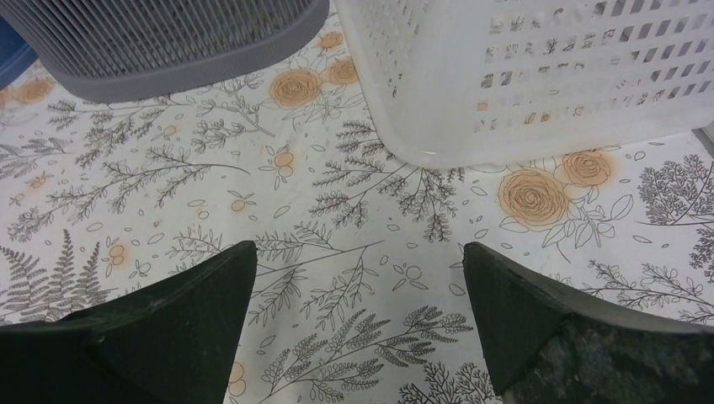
Question: Of the surface at (341, 290) and the surface at (61, 110), is the latter farther from the camera?
Answer: yes

Question: From the surface at (61, 110), how far is the surface at (615, 258), in cm? Answer in a sentence.
Answer: A straight line from the surface at (61, 110) to the surface at (615, 258) would be 39.8 cm long.

Question: Straight-line distance, the surface at (388, 295) to the surface at (341, 290), in cm? Answer in a sentence.
Answer: From the surface at (388, 295) to the surface at (341, 290) it is 2.6 cm.

Question: What's the length of the vector from the surface at (479, 82) to the surface at (219, 385), in cm? Answer in a sentence.
Answer: The distance of the surface at (479, 82) from the surface at (219, 385) is about 18.1 cm.

Question: camera to the surface at (531, 105) distance pls
(Unit: cm) Answer in a sentence.
Answer: From the viewpoint of this photo, the surface at (531, 105) is 21.0 cm away.

